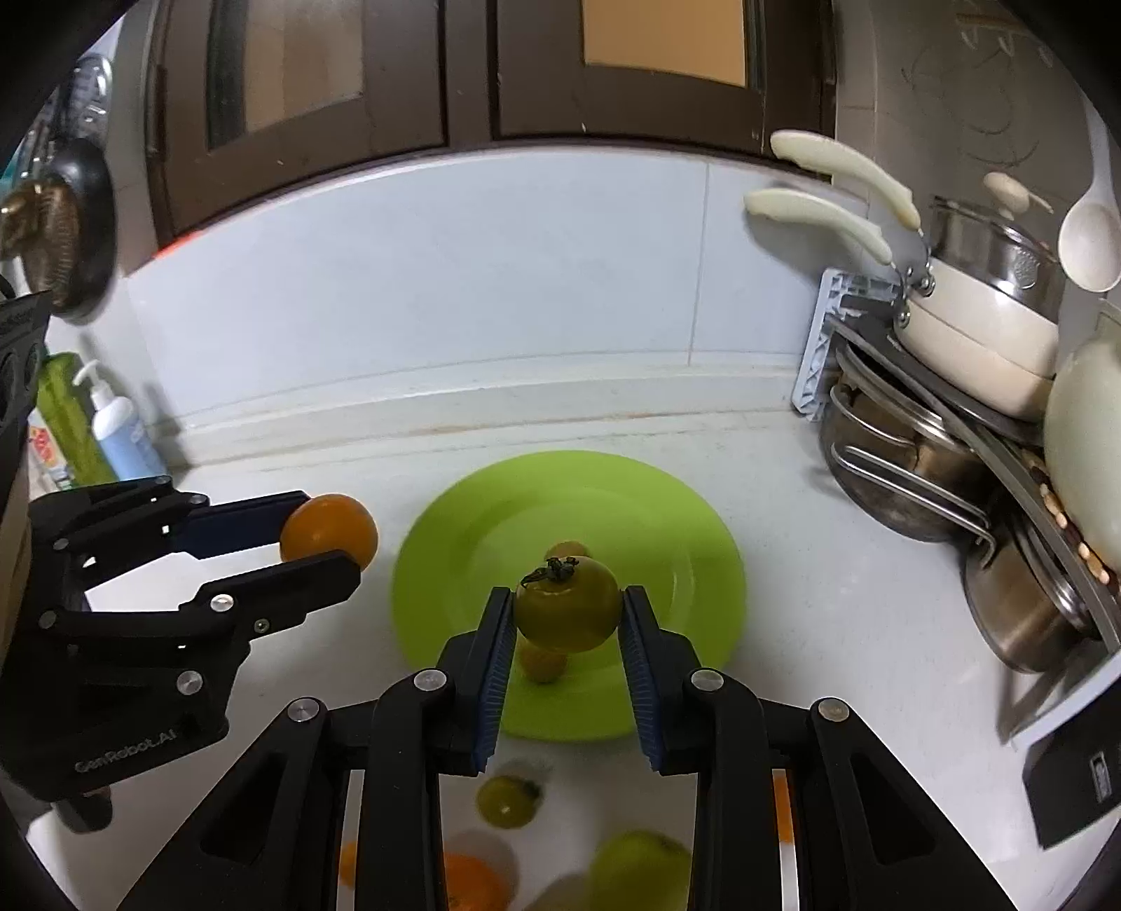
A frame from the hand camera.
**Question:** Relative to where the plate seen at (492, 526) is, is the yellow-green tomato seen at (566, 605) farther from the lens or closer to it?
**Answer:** Closer

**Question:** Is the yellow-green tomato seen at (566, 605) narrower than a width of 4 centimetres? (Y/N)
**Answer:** Y

